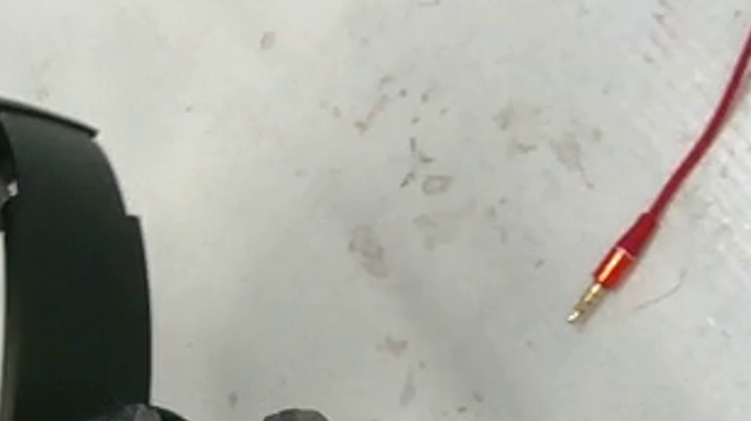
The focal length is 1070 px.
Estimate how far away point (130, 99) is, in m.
0.453
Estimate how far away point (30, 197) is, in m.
0.180
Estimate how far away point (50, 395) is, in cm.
16.8
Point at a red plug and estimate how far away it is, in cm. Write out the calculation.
Location: (629, 248)
Opposite edges: (579, 321), (652, 211)
Size in pixels = √((652 - 579)² + (321 - 211)²) = 132 px
True size ≈ 3.8 cm
Depth = focal length × true size / size in pixels = 1070 × 3.8 / 132 = 30.8 cm
